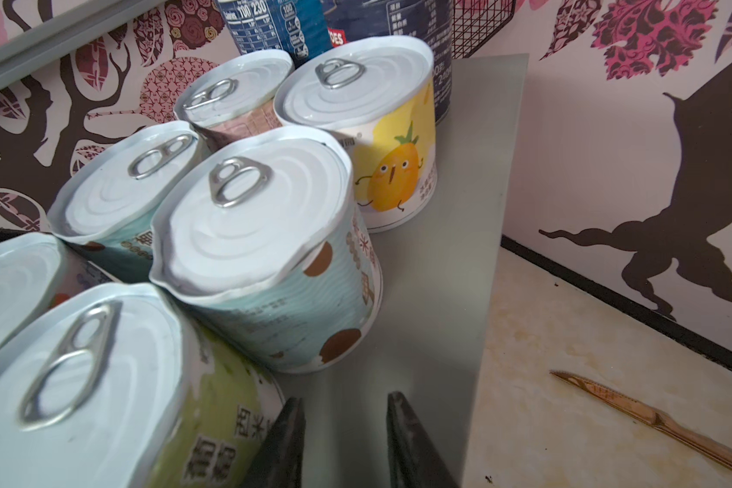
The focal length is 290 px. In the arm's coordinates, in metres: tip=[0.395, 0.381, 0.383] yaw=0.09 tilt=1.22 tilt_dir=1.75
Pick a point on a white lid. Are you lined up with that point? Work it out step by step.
White lid: pixel (394, 60)
Where the gripper would land if lowered straight down: (351, 421)
Error right in the picture ≈ 0.038 m
Error up in the picture ≈ 0.123 m
Picture right, in the arm's axes = (cos(yaw), sin(yaw)) = (cos(0.09), sin(0.09)) = (0.996, 0.090)
Picture up, in the arm's axes = (-sin(yaw), cos(yaw)) = (-0.090, 0.996)
Move = error right × picture right + error up × picture up = 0.038 × (0.996, 0.090) + 0.123 × (-0.090, 0.996) = (0.027, 0.126) m
Target = tip + move = (0.395, 0.381) + (0.027, 0.126) = (0.422, 0.507) m
Length of the move = √(0.027² + 0.126²) = 0.129 m
Lined up (within 0.02 m)? 0.129 ≥ 0.02, so no
